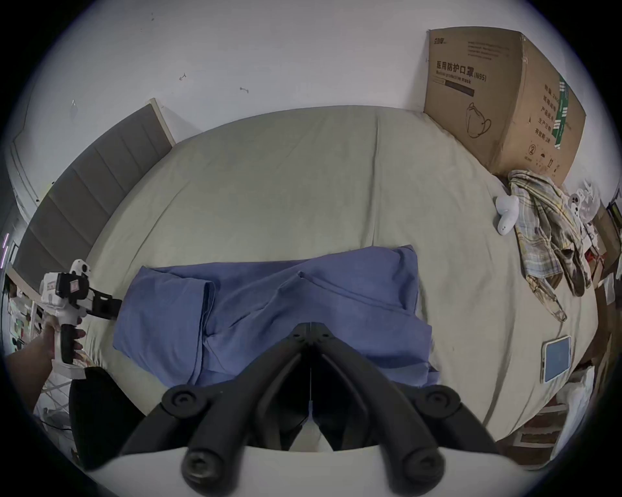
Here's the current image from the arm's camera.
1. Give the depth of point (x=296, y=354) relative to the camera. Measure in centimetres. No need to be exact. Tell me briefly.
In this image, the depth of point (x=296, y=354) is roughly 7 cm.
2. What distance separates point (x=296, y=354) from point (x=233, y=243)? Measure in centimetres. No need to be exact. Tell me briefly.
Point (x=296, y=354) and point (x=233, y=243) sit about 24 cm from each other.
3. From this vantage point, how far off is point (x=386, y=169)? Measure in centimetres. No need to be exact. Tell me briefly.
The camera sees point (x=386, y=169) at a depth of 35 cm.
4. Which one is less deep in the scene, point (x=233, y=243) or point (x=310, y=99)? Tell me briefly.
Point (x=233, y=243) and point (x=310, y=99) differ in depth, and the closer of them is point (x=233, y=243).
